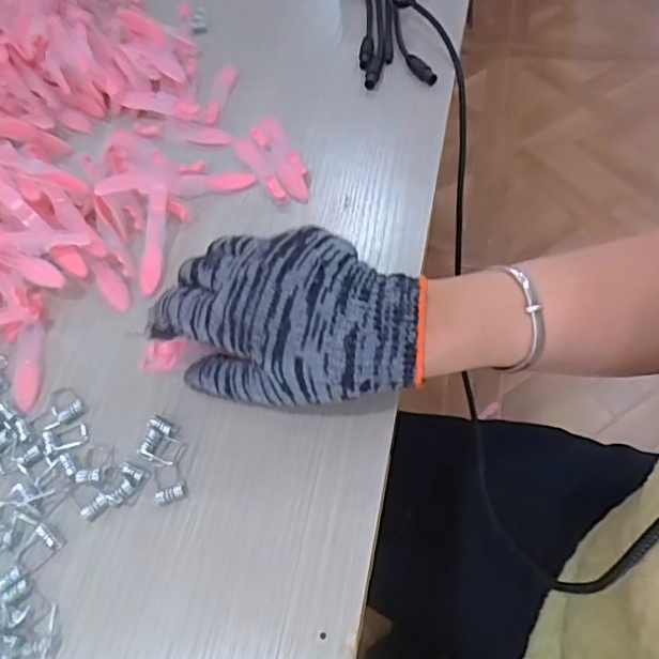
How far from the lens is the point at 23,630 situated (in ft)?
0.932

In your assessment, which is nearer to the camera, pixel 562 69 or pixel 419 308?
pixel 419 308

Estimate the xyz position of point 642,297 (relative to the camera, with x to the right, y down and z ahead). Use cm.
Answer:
(16.4, -1.7, 32.2)

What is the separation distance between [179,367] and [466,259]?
3.626ft

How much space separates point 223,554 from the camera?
0.987 feet

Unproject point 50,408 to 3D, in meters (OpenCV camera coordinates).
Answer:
(-0.157, 0.044, 0.346)

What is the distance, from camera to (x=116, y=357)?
1.185 feet

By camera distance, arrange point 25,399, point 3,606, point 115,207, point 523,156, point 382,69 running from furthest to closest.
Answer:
1. point 523,156
2. point 382,69
3. point 115,207
4. point 25,399
5. point 3,606

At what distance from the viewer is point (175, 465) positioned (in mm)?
325

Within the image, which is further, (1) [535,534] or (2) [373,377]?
(1) [535,534]

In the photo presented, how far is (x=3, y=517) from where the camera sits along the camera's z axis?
31.3cm

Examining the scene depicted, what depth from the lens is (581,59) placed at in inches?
63.69

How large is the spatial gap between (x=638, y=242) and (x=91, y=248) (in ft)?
1.072

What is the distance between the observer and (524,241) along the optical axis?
1.390m

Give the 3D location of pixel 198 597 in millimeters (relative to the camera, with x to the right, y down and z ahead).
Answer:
(-62, 128, 293)

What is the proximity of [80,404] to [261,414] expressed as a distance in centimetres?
10.4

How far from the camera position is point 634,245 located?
13.44 inches

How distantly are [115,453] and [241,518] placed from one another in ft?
0.263

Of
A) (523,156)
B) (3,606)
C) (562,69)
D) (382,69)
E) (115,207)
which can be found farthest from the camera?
(562,69)

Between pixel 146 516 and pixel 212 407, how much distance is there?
0.065 m

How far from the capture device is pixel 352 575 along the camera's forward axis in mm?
290

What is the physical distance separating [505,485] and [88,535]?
13.15 inches

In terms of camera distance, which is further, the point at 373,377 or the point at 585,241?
the point at 585,241
